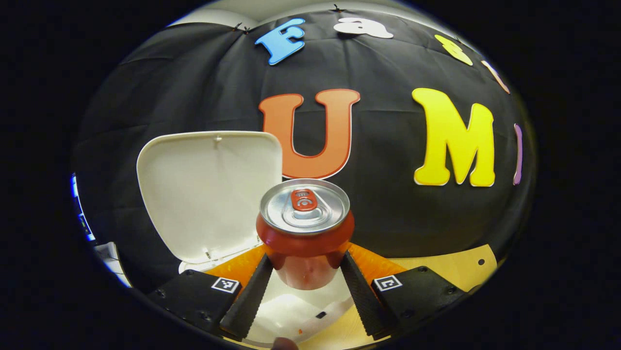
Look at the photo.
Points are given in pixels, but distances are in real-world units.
Can you measure the spot at x=372, y=166 to the spot at x=398, y=245? Roughly is fine.
about 12 in

distance from camera to the pop can located at x=304, y=233? Roughly is fine.
about 3 in

Report the depth value at the spot at x=304, y=266. Roughly is fine.
about 3 in

Depth check: which is nearer the camera, the spot at x=406, y=85 or the spot at x=320, y=236?
the spot at x=320, y=236

What margin of depth does the spot at x=431, y=239 have over the spot at x=317, y=236? Roughly is fine.
about 11 in

How far is the spot at x=372, y=166 from where the picture was taken? Roughly is fine.
about 15 in

